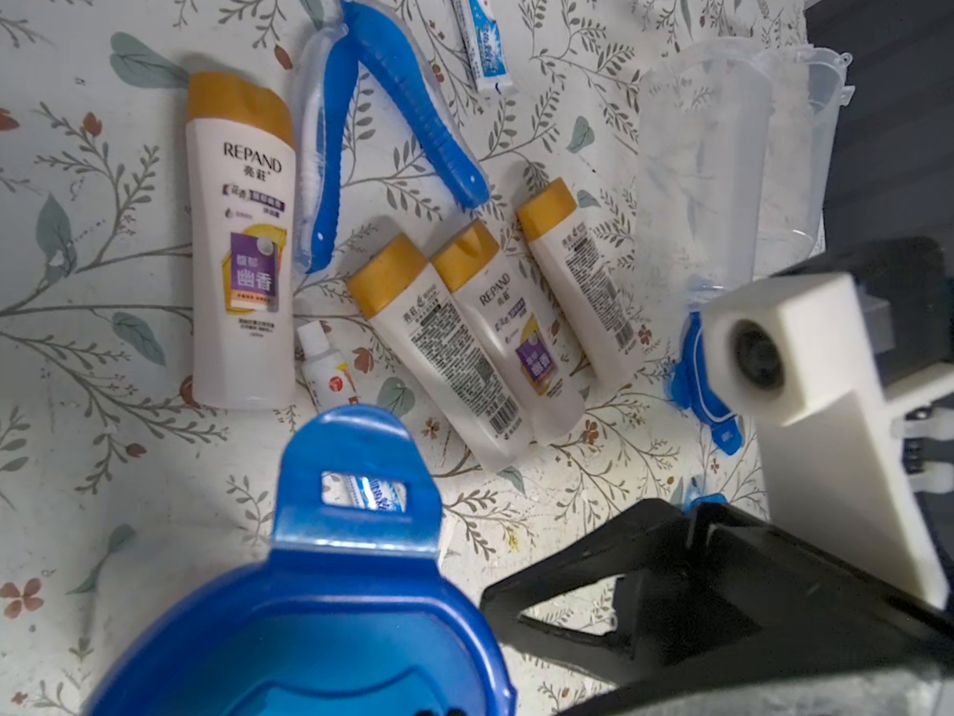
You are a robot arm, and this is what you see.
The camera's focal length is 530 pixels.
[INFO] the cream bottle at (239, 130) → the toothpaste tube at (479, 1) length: 0.168 m.
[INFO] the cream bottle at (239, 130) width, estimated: 0.035 m.
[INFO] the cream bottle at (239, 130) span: 0.119 m.
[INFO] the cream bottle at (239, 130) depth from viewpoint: 0.199 m.
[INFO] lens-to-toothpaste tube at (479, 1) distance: 0.282 m.
